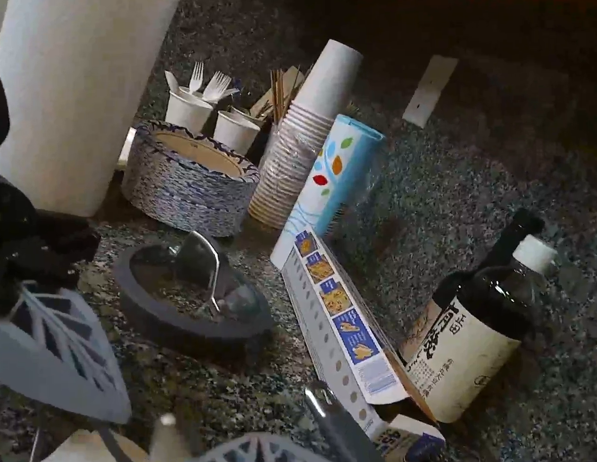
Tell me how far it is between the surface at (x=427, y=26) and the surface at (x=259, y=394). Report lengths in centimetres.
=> 70.1 cm
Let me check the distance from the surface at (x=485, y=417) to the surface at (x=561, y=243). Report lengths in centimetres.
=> 19.4 cm
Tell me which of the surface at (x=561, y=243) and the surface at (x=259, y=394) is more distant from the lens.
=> the surface at (x=561, y=243)
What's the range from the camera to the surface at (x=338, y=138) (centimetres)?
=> 58.3 cm
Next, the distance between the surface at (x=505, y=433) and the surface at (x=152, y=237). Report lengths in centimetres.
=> 44.6 cm
